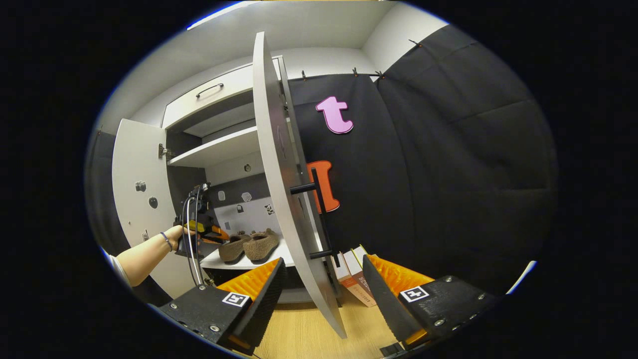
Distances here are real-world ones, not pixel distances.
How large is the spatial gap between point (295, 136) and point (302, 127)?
489mm

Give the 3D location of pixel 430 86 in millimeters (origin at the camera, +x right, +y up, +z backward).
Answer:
(657, 660, -594)

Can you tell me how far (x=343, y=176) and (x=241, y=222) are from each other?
0.60 metres

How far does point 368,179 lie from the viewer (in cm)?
88.1

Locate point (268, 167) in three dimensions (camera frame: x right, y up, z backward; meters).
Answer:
(-0.048, 0.017, -0.142)

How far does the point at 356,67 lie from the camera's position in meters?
0.97

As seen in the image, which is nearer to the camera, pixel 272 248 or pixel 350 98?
pixel 272 248

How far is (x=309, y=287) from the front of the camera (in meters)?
0.16

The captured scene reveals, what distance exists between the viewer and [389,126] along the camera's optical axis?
908mm

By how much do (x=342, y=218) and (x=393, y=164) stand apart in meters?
0.48

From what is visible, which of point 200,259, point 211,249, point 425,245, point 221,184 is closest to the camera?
point 200,259

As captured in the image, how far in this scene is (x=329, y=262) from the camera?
42.4 centimetres

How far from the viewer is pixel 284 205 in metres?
0.14

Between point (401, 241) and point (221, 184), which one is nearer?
point (221, 184)

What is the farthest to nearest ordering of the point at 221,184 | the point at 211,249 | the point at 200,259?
the point at 221,184 → the point at 211,249 → the point at 200,259

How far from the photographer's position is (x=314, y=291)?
0.530 ft

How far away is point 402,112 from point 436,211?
0.76 meters

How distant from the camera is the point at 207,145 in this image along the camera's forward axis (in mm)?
413

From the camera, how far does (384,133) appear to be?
0.90m

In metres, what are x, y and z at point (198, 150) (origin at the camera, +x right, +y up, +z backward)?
(-0.415, 0.127, -0.414)

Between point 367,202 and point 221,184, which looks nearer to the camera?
point 221,184

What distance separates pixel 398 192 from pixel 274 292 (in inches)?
37.04

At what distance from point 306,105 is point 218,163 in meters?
0.63
